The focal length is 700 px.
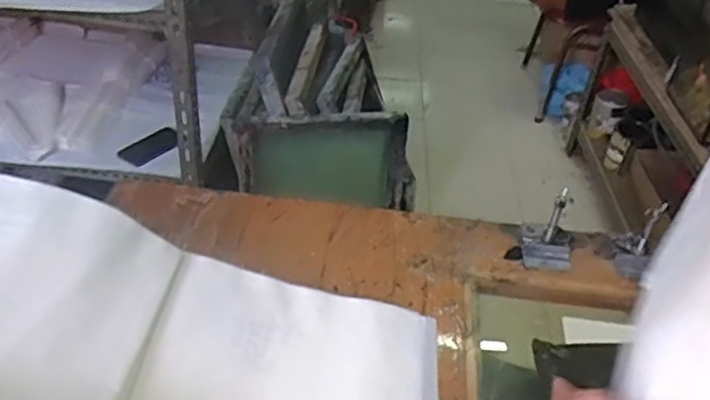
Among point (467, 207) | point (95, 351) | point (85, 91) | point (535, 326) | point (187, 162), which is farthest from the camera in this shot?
point (467, 207)

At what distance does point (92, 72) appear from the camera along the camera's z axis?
1783mm

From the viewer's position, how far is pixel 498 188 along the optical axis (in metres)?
2.203

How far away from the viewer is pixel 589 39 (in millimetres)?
2296

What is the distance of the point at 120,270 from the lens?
26.62 inches

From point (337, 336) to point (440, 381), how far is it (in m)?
0.117

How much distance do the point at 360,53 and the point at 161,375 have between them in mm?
1439

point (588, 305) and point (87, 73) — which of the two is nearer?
point (588, 305)

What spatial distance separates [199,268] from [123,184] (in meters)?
0.244

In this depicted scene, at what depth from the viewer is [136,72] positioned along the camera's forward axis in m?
1.803

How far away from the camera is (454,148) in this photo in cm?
233.7

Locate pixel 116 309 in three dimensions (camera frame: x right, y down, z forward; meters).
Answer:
(-0.218, 0.101, 0.643)

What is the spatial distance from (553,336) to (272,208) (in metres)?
0.379

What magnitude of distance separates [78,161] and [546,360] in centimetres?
117.1

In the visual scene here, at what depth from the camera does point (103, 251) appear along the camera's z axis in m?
0.679

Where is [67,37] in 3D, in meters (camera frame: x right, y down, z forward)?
(-0.771, -0.435, 1.878)

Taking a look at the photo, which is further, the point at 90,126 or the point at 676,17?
the point at 676,17

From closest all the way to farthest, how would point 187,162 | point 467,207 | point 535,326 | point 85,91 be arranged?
point 535,326 → point 187,162 → point 85,91 → point 467,207

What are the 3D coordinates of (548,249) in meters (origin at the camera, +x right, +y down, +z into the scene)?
(0.245, 0.062, 0.889)

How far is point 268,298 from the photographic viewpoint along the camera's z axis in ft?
2.473

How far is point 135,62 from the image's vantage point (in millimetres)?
1826

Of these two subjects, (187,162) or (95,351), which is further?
(187,162)

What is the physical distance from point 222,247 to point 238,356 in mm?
198
